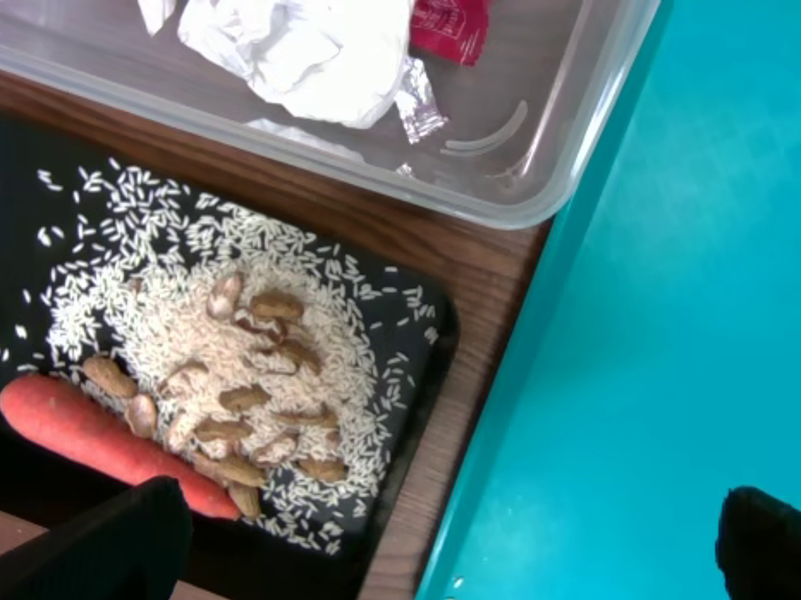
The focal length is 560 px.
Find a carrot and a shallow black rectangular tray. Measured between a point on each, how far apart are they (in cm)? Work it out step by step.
Carrot: pixel (50, 413), depth ≈ 27.8 cm
Shallow black rectangular tray: pixel (291, 581), depth ≈ 29.4 cm
Difference across the image ≈ 14.9 cm
Depth difference = 29.4 - 27.8 = 1.6 cm
Straight-line distance = √(difference across the image² + depth difference²) = √(14.9² + 1.6²) = 15.0 cm
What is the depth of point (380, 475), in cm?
29.2
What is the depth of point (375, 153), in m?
0.250
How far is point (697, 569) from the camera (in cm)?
28.8
